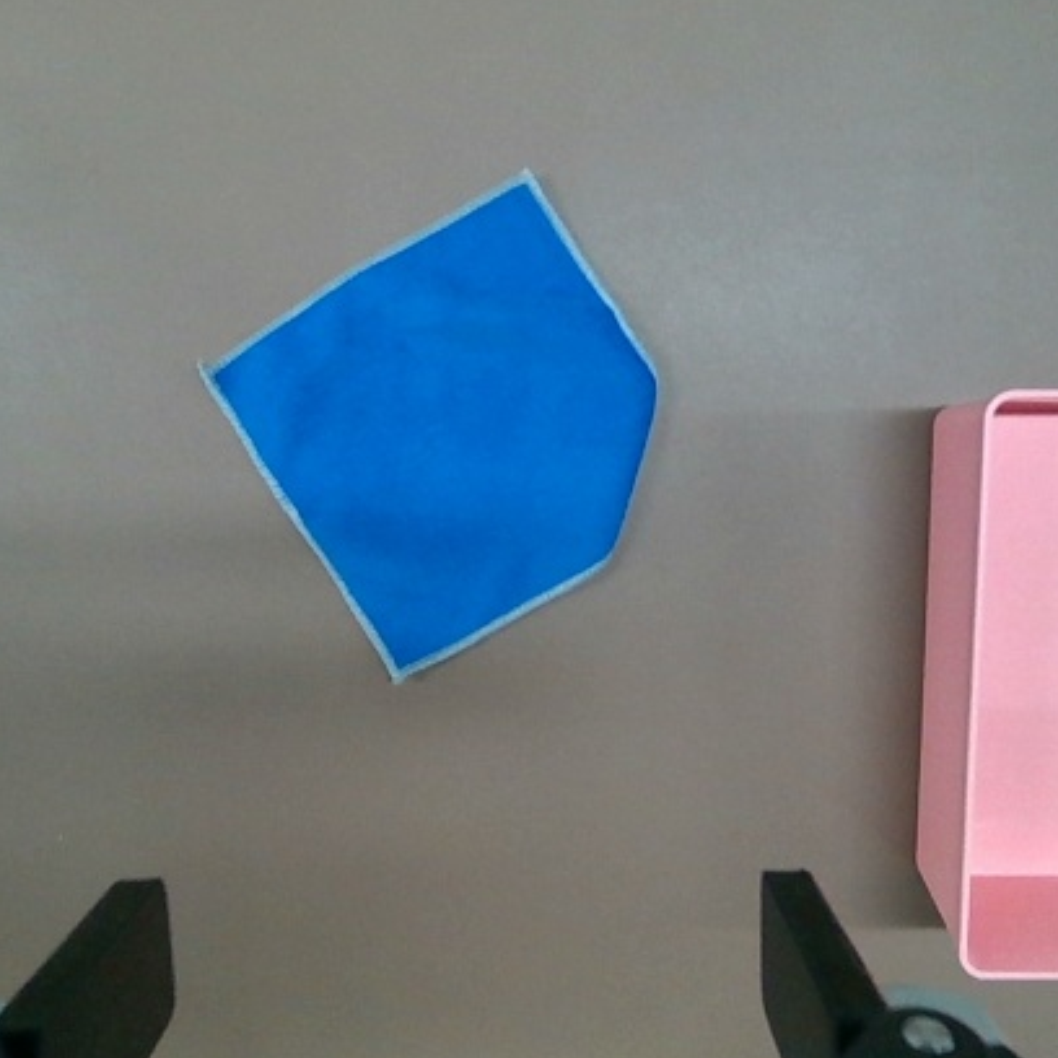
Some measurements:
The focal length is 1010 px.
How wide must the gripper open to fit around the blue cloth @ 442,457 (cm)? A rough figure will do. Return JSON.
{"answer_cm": 24}

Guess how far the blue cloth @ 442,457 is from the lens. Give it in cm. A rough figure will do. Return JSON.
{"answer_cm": 62}

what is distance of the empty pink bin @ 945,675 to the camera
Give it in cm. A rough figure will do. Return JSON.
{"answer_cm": 58}

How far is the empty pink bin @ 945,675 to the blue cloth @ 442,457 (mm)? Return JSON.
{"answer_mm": 327}

